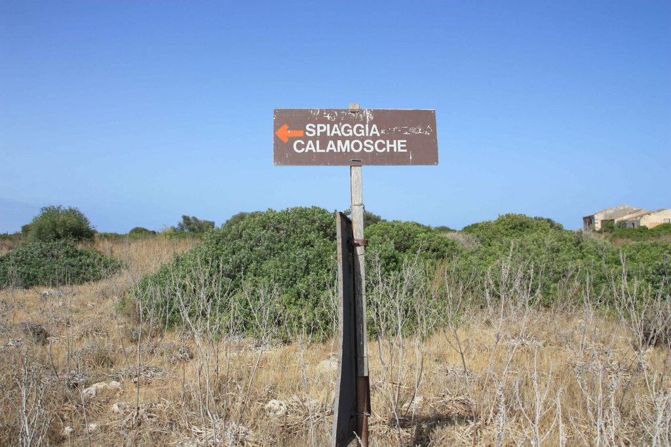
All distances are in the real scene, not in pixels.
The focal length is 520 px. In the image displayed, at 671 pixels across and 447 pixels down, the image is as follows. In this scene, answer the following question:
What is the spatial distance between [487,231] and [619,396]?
35.5 feet

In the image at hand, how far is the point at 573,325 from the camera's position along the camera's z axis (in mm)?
6801

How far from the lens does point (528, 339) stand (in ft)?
22.6

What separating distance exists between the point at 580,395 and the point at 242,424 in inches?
115

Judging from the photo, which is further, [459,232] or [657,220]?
[657,220]

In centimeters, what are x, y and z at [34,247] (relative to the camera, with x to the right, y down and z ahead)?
(-742, 58, 1291)

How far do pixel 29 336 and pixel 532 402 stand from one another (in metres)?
5.97

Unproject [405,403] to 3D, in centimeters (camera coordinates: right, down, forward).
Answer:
(64, 164, 477)

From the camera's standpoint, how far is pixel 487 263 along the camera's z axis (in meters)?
9.46

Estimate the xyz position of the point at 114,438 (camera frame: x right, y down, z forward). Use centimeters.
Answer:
(-179, 175, 425)

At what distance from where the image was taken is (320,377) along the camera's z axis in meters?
5.25

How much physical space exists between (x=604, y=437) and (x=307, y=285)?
4983mm

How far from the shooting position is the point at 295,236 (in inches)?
321

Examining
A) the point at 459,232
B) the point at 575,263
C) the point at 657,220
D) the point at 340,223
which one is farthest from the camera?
the point at 657,220

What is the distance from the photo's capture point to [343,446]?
253cm

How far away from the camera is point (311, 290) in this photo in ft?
23.5

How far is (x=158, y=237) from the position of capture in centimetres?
1833

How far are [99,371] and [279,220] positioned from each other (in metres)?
3.55

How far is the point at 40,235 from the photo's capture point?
1672 centimetres

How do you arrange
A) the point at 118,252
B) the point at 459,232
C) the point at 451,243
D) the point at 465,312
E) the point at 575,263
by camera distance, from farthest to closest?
1. the point at 459,232
2. the point at 118,252
3. the point at 451,243
4. the point at 575,263
5. the point at 465,312

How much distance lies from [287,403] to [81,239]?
49.7 feet

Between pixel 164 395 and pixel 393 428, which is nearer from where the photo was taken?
pixel 393 428
